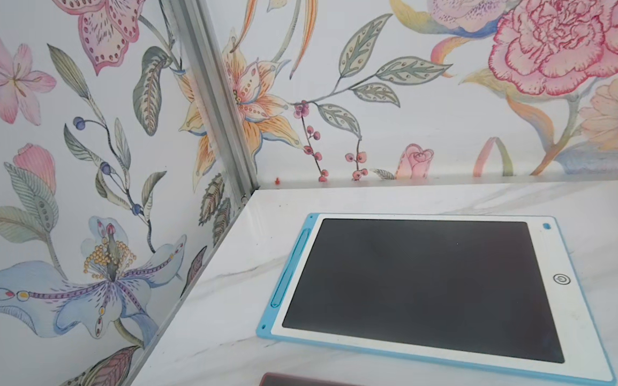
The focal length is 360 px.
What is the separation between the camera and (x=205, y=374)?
1.027ft

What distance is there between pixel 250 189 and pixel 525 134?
1.349 feet

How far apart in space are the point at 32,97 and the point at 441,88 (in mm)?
444

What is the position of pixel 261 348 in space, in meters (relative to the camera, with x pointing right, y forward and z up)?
(-0.044, 0.324, -0.136)

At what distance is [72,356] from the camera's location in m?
0.337

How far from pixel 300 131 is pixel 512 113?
28.8 cm

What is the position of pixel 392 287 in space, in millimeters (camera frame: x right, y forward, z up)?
(83, 352, -89)

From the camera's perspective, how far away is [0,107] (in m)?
0.297

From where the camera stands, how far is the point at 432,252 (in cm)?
38.0

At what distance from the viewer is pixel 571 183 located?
0.438 metres

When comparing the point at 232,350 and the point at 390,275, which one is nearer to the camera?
the point at 232,350

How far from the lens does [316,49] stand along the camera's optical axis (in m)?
0.496

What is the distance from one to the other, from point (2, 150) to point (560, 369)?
1.529ft

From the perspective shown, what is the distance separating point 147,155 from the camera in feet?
1.432

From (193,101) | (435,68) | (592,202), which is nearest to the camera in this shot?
(592,202)

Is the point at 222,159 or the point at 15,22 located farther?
the point at 222,159

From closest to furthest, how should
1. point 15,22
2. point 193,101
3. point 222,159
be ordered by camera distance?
point 15,22
point 193,101
point 222,159

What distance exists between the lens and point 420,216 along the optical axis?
43.5cm

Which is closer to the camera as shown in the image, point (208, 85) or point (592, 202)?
point (592, 202)

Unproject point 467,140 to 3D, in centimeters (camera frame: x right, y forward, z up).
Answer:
(21.5, 49.8, 6.5)

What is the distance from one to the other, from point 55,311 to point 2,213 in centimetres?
9.6

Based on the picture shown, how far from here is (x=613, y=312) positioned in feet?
0.952

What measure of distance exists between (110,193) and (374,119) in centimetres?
34.8
